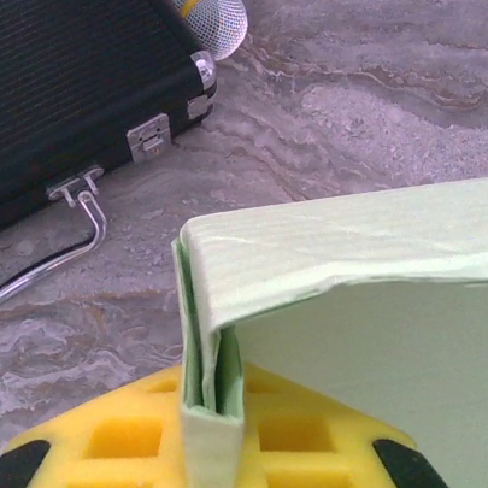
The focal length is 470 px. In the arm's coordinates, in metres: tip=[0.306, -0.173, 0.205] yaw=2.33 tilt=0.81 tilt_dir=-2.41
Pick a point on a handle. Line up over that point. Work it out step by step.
Handle: at (22, 282)
Spot straight below the gripper: (200, 392)
Offset right in the picture ~ -0.106 m
Offset up in the picture ~ 0.062 m
Picture right, in the arm's axes = (cos(yaw), sin(yaw)) = (cos(2.33), sin(2.33)) = (-0.688, 0.725)
Picture up, in the arm's axes = (-sin(yaw), cos(yaw)) = (-0.725, -0.688)
Move = offset right * picture right + offset up * picture up = -0.106 * (-0.688, 0.725) + 0.062 * (-0.725, -0.688) = (0.028, -0.120) m
Target = tip + move = (0.306, -0.173) + (0.028, -0.120) = (0.334, -0.293) m
Distance to move = sqrt(0.028**2 + (-0.120)**2) = 0.123 m
Lined up before the move (within 0.02 m)? 0.123 >= 0.02, so no
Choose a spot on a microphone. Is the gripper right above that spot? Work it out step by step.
Microphone: at (213, 15)
Spot straight below the gripper: (200, 392)
Offset right in the picture ~ 0.008 m
Offset up in the picture ~ 0.222 m
Picture right, in the arm's axes = (cos(yaw), sin(yaw)) = (cos(2.33), sin(2.33)) = (-0.688, 0.725)
Picture up, in the arm's axes = (-sin(yaw), cos(yaw)) = (-0.725, -0.688)
Move = offset right * picture right + offset up * picture up = 0.008 * (-0.688, 0.725) + 0.222 * (-0.725, -0.688) = (-0.166, -0.147) m
Target = tip + move = (0.306, -0.173) + (-0.166, -0.147) = (0.140, -0.320) m
Distance to move = sqrt((-0.166)**2 + (-0.147)**2) = 0.222 m
Lined up (within 0.02 m)? 0.222 >= 0.02, so no
